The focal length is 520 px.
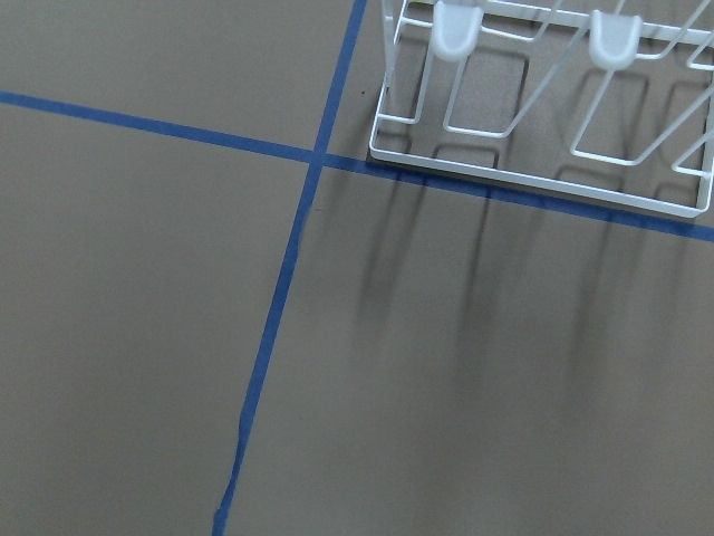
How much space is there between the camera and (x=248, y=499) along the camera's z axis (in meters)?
0.34

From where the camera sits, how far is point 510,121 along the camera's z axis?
0.37 metres

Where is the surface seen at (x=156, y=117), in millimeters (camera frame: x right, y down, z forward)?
(-156, -115, 398)

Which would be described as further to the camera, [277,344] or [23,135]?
[23,135]

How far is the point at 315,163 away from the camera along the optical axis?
380 mm

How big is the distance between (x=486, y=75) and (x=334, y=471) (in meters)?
0.30

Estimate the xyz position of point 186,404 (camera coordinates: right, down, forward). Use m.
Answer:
(-0.119, 0.096, 0.357)

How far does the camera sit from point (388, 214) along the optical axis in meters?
0.37

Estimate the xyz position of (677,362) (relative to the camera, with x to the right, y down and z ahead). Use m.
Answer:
(0.207, 0.062, 0.333)

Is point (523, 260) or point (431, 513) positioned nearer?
point (431, 513)

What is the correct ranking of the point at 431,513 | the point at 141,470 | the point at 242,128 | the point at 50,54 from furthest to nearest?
the point at 50,54, the point at 242,128, the point at 141,470, the point at 431,513

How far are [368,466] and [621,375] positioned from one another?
175 mm

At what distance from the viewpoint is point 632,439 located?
0.33 m

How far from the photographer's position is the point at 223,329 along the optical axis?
364 millimetres

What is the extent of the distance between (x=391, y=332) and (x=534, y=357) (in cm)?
9.6

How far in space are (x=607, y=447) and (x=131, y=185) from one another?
38.0cm

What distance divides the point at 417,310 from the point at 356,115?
151 mm

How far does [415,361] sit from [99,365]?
22.4cm

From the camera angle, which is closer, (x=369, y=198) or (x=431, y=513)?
(x=431, y=513)

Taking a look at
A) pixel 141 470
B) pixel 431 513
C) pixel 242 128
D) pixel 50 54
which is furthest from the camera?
pixel 50 54

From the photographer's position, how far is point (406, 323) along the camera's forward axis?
0.35 meters

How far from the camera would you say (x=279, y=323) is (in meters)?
0.36

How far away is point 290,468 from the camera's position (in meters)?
0.34
